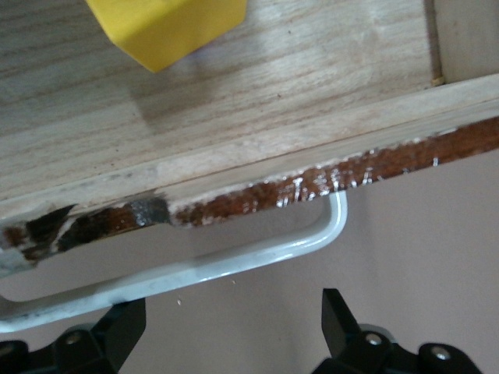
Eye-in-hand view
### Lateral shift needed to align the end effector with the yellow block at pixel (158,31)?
Left 1.2 in.

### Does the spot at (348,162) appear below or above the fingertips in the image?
Above.

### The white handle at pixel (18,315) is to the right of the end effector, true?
No.

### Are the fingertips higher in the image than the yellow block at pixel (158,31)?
No.

